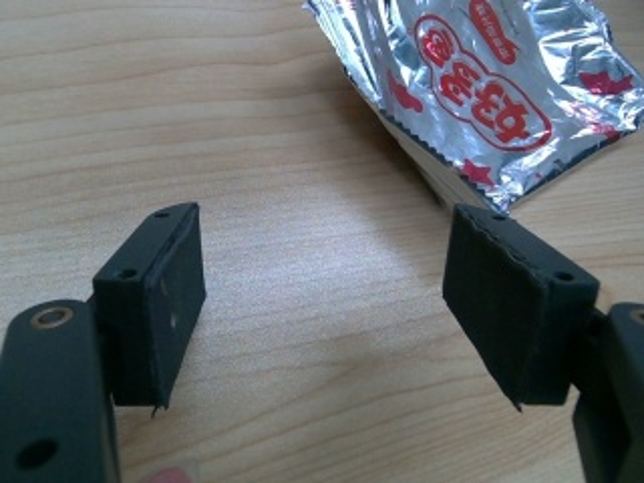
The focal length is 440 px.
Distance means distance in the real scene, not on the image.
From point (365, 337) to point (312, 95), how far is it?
0.09 metres

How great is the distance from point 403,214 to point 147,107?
0.09 metres

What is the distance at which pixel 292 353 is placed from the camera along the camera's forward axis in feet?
0.38

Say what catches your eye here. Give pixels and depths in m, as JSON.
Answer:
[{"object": "foil packet", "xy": [486, 81], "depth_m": 0.178}]

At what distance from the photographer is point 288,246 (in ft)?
0.42

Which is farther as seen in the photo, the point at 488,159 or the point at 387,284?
the point at 488,159

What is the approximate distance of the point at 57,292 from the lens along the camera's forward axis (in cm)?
10.4

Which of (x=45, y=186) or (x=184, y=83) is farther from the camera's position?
(x=184, y=83)

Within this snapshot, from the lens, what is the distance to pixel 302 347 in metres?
0.12

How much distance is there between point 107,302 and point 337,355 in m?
0.07

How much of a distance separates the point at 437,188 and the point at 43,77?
12.9cm

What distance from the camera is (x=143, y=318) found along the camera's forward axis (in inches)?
2.67

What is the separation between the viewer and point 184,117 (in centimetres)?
13.7

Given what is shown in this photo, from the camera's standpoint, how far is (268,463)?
0.10 m

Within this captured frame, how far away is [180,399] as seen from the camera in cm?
10.3

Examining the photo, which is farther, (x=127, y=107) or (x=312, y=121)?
(x=312, y=121)

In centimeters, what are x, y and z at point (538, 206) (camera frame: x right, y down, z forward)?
(8.1, -1.3, 16.9)

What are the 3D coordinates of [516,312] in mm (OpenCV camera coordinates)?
(35, 13, 80)
